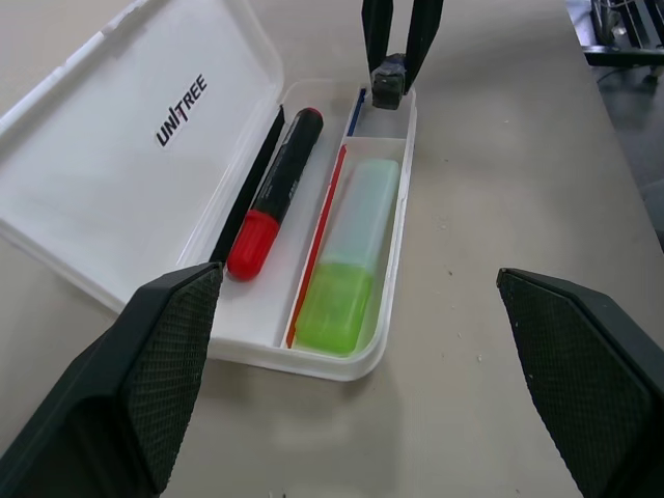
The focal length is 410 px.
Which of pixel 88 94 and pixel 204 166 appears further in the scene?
pixel 204 166

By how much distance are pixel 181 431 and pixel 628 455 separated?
0.243 ft

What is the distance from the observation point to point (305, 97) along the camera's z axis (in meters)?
0.284

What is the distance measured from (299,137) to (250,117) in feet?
0.105

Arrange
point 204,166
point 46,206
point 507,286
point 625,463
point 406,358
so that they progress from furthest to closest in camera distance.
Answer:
point 204,166 → point 406,358 → point 46,206 → point 507,286 → point 625,463

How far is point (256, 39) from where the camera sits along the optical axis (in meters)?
0.257

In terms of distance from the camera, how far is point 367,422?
16.1 cm

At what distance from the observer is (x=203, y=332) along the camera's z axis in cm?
9.1

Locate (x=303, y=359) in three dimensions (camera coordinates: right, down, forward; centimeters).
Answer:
(-1.1, 4.4, 16.5)

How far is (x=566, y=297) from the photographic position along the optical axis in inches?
3.04

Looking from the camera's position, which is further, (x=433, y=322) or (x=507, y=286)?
(x=433, y=322)

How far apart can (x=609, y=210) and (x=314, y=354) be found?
0.547 feet

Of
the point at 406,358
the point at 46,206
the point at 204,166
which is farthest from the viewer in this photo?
the point at 204,166

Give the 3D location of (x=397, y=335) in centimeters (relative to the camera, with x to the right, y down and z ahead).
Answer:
(3.0, 3.8, 18.2)

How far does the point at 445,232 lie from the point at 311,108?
0.122 metres

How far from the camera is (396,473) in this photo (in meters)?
0.149

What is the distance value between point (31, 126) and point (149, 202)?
5.1cm

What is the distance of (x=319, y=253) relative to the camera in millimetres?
207

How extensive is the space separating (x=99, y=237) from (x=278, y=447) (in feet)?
0.352

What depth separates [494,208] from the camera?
0.215m

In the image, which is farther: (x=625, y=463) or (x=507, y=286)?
(x=507, y=286)

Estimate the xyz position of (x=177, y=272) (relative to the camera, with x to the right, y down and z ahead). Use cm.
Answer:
(-3.5, 0.5, 9.3)

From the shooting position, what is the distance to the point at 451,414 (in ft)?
0.518
